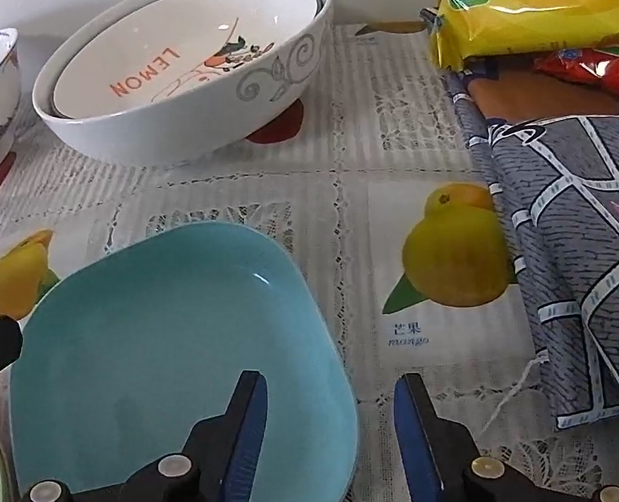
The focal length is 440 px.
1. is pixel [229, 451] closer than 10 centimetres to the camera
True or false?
True
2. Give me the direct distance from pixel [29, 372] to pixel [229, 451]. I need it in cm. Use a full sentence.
The 3D distance between pixel [29, 372] and pixel [229, 451] comes to 13.8 centimetres.
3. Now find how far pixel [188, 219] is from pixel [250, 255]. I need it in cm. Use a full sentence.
Pixel [188, 219] lies at a distance from pixel [250, 255] of about 5.5 centimetres.
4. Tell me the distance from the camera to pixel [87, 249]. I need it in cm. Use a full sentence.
From the look of it, pixel [87, 249] is 22.0 centimetres from the camera.
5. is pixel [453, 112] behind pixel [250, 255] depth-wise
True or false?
True
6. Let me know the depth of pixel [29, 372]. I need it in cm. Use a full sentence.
Measured from the camera, pixel [29, 372] is 16.2 centimetres away.
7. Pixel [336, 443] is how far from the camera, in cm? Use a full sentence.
Along the camera's viewing axis, pixel [336, 443] is 13.7 centimetres out.
